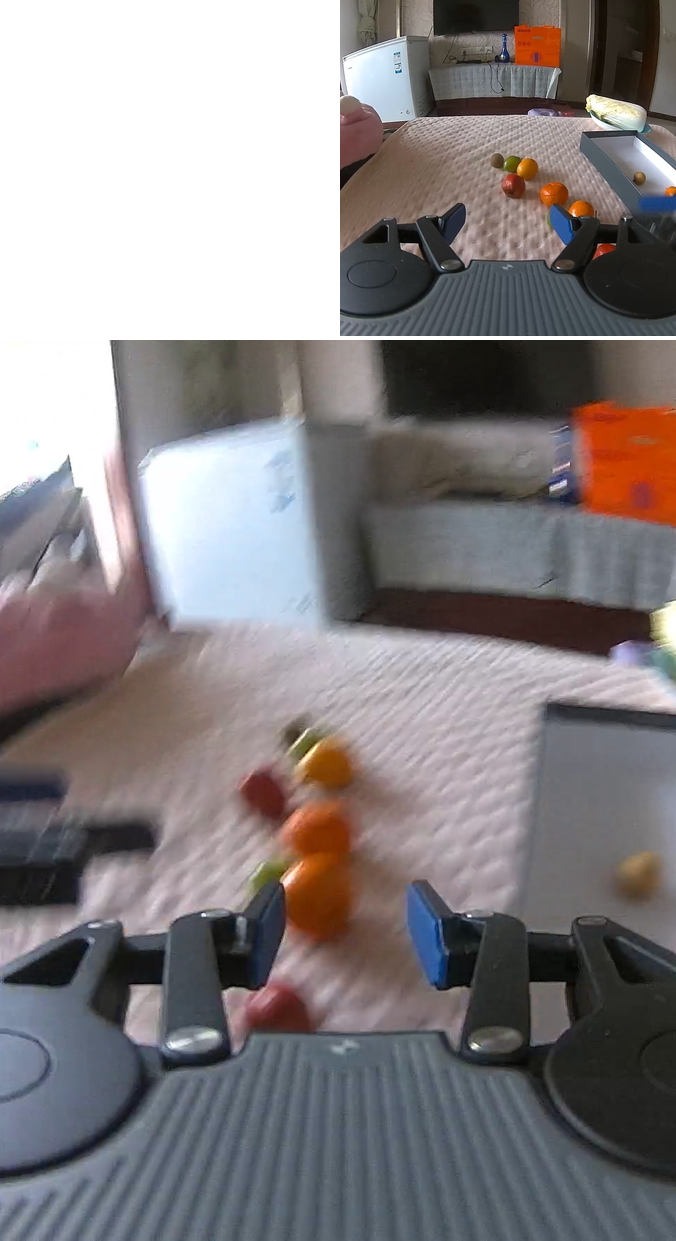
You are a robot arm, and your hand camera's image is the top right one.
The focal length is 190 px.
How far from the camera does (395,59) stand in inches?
49.71

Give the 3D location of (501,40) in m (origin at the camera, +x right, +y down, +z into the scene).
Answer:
(-0.071, -1.362, 1.735)

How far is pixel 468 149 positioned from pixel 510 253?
0.25 metres

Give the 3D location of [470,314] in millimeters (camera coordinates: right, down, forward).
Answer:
(-10, 37, 38)

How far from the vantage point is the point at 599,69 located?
9.301ft

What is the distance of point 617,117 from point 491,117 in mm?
369

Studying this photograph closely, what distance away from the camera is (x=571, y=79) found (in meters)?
1.95

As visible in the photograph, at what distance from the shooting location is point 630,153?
1.261 ft

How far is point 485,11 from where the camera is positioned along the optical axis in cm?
148.8

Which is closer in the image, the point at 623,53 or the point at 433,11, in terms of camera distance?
the point at 433,11

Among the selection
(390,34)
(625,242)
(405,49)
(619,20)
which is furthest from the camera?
(619,20)

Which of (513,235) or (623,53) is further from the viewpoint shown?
(623,53)

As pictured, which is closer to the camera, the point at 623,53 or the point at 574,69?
the point at 574,69

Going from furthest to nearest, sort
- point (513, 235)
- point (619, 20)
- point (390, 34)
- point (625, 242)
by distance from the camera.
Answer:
point (619, 20), point (390, 34), point (513, 235), point (625, 242)

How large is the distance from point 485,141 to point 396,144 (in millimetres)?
225

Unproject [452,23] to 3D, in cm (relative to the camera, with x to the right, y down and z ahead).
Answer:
(-59.2, -152.2, 155.2)

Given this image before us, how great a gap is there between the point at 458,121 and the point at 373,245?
1.650 ft

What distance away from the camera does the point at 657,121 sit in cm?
207.5

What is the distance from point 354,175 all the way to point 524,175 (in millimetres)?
333

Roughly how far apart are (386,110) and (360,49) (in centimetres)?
102.0

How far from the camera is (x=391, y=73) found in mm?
1333

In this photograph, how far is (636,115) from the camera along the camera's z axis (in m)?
0.43

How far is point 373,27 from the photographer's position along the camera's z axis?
142.1cm
